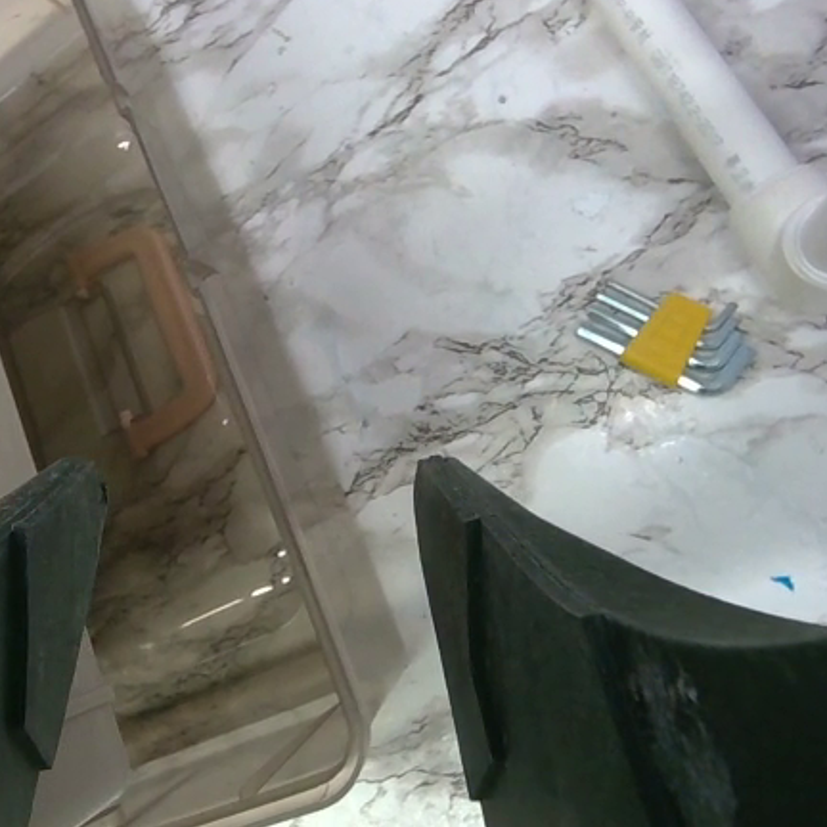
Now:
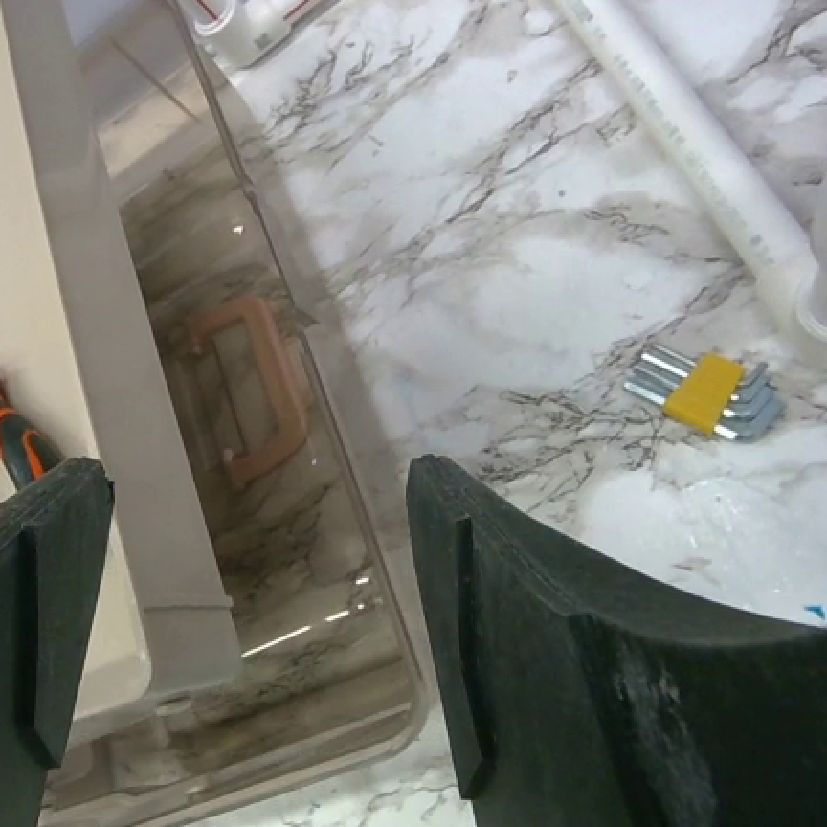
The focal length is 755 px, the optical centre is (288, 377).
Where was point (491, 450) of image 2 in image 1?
[426, 407]
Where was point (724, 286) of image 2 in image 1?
[690, 212]
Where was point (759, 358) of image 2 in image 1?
[727, 298]
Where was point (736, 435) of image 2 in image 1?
[700, 387]
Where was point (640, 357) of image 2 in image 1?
[594, 297]
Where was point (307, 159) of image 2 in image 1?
[201, 58]
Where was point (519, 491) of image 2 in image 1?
[459, 453]
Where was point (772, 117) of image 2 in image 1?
[748, 5]
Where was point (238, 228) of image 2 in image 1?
[124, 144]
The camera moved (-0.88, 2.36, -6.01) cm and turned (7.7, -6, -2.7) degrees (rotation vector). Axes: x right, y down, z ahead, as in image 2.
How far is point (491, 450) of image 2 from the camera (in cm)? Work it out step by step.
Match in image 1: (426, 407)
Lens distortion: small
Corrected for the turn = (426, 407) rotated by (-7.7, 6, 2.7) degrees = (508, 521)
Parallax in y = 521 − 450 = 71 px
Pixels from centre = 521 − 377 = 144 px
Depth = (focal length × move down − pixels from centre × move ahead) / parallax = (755 × 2.36 − 144 × (-6.01)) / 71 = (1781.8 − (-865.44)) / 71 = 2647.24 / 71 = 37.3 cm
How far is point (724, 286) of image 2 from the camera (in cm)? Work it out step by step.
Match in image 1: (690, 212)
Lens distortion: small
Corrected for the turn = (690, 212) rotated by (-7.7, 6, 2.7) degrees = (794, 330)
Parallax in x = 794 − 724 = 70 px
Pixels from centre = 794 − 288 = 506 px
Depth = (focal length × move right − pixels from centre × move ahead) / parallax = (755 × (-0.88) − 506 × (-6.01)) / 70 = (-664.4 − (-3041.06)) / 70 = 2376.66 / 70 = 34.0 cm
